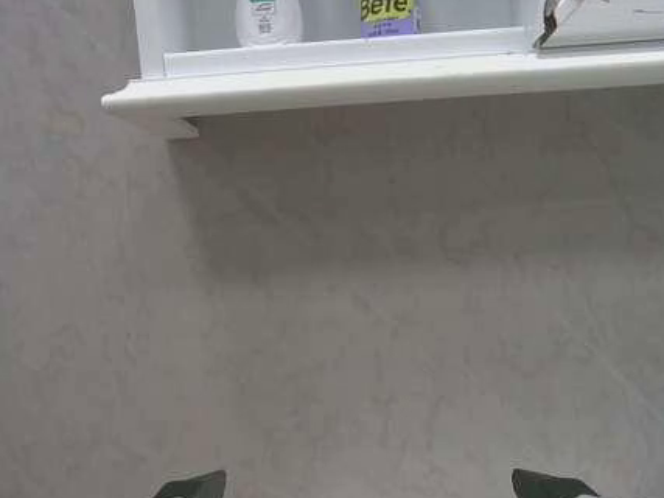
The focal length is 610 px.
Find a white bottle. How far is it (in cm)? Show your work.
Location: (263, 0)
Opposite edges: (237, 3), (299, 3)
Apparent size = 299 − 237 = 62 px
Real size ≈ 3.1 cm
Distance = focal length × real size ÷ apparent size = 610 × 3.1 ÷ 62 = 30.5 cm
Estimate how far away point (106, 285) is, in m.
0.391
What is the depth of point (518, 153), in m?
0.361
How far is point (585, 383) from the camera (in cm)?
38.3
